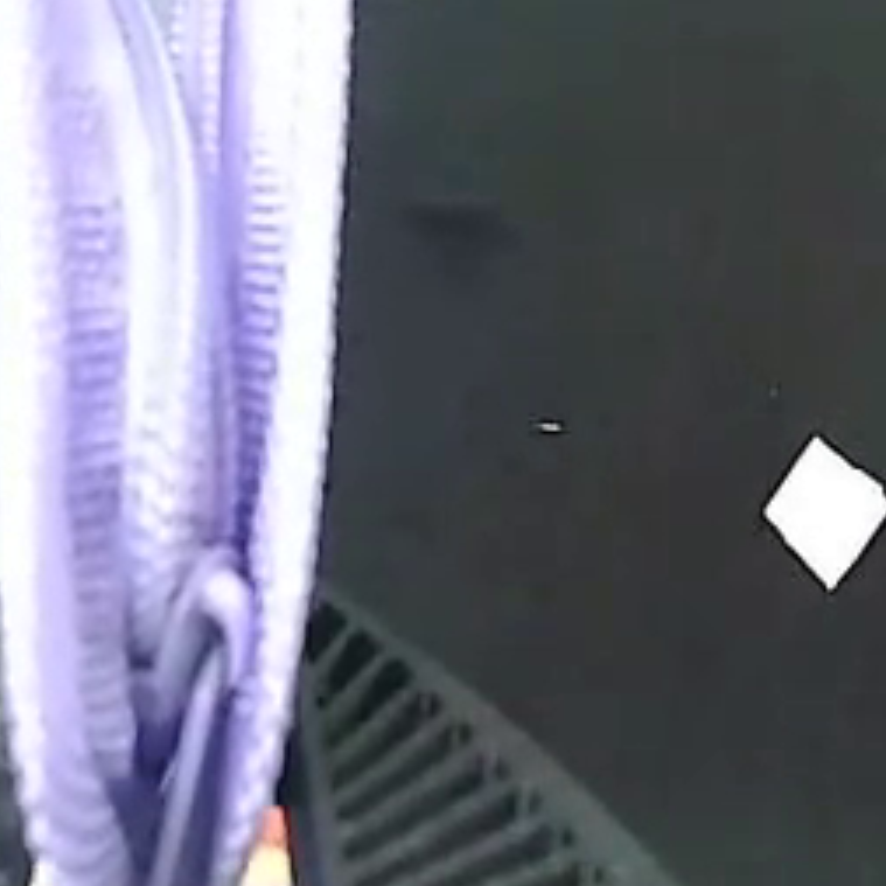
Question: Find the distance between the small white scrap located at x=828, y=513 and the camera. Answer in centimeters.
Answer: 31.8 centimeters

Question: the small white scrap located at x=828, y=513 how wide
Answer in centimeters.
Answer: 2.0 centimeters

